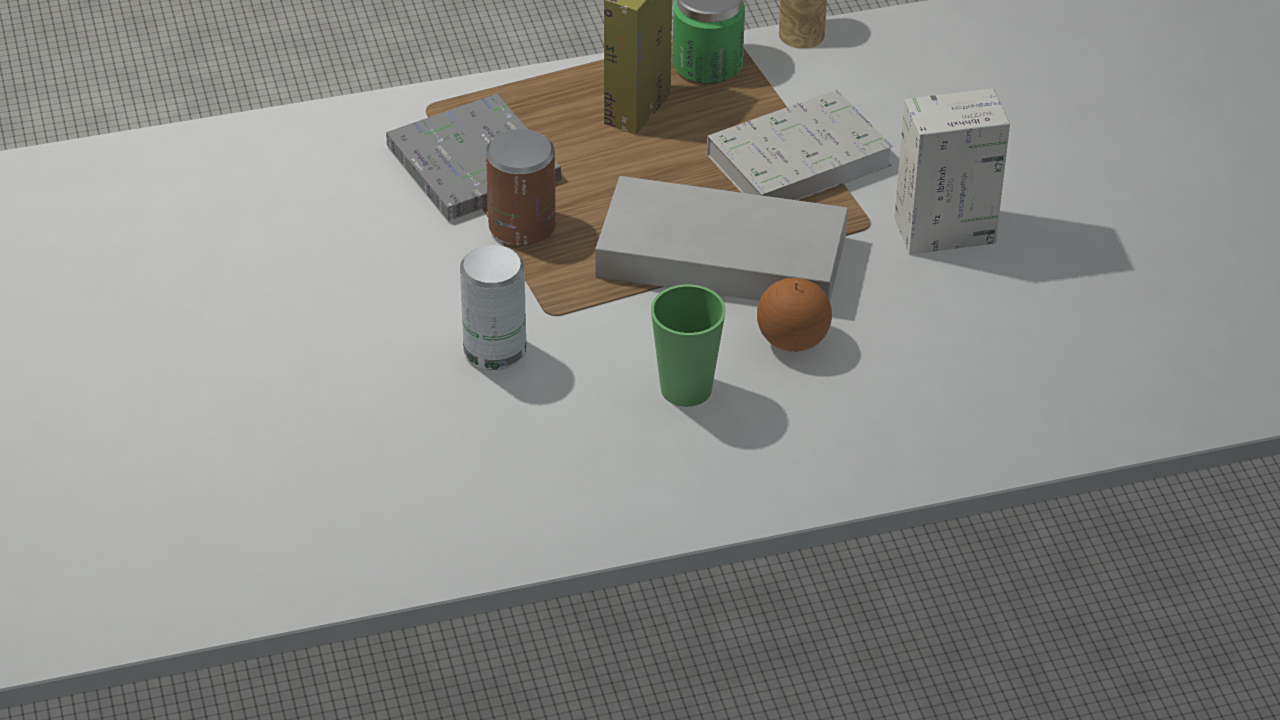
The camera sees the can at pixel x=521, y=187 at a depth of 10 ft.
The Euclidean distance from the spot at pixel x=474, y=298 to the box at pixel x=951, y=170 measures 2 ft.
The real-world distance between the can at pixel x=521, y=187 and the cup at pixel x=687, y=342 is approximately 1 ft.
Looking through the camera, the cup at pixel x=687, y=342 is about 10 ft away.
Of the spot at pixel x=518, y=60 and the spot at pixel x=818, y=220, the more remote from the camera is the spot at pixel x=518, y=60.
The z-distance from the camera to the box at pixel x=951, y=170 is 10 ft.
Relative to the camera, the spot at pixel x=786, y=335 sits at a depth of 10 ft.
